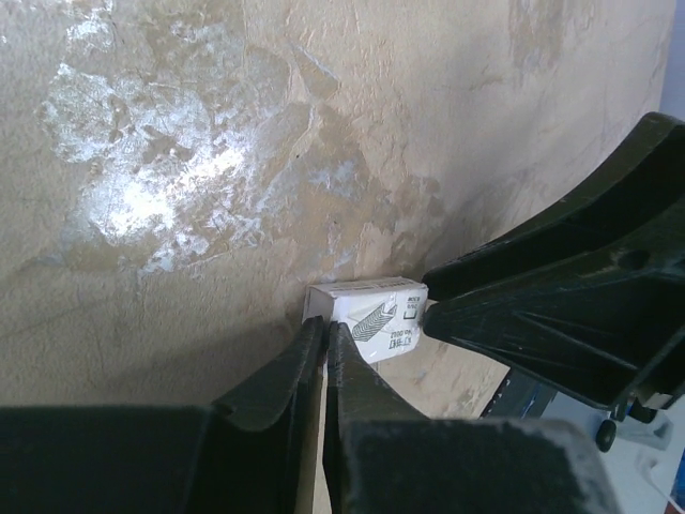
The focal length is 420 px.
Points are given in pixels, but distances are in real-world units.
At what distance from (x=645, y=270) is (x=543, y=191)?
180 millimetres

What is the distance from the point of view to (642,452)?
204.1 centimetres

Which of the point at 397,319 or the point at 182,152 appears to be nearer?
the point at 182,152

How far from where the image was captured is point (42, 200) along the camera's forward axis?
0.295 ft

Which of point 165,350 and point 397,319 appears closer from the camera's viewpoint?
point 165,350

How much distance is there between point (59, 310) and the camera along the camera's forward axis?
9.7cm

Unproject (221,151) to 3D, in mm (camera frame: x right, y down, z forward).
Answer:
(-36, -31, 117)

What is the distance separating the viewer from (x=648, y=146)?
0.528 feet

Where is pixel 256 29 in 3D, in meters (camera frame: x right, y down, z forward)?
(-0.026, -0.065, 0.116)

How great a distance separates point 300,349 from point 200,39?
0.084 meters

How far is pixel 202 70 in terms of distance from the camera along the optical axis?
0.354 feet

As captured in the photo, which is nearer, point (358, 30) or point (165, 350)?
point (165, 350)

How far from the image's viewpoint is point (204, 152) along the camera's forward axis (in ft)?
0.373

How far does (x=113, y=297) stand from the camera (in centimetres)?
10.5

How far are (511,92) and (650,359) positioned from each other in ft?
0.507

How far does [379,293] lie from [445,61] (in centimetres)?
10.7

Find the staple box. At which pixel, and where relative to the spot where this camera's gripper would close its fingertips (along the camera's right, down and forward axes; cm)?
(377,317), offset (1.9, -0.2, 1.3)

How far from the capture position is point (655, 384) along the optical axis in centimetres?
16.1
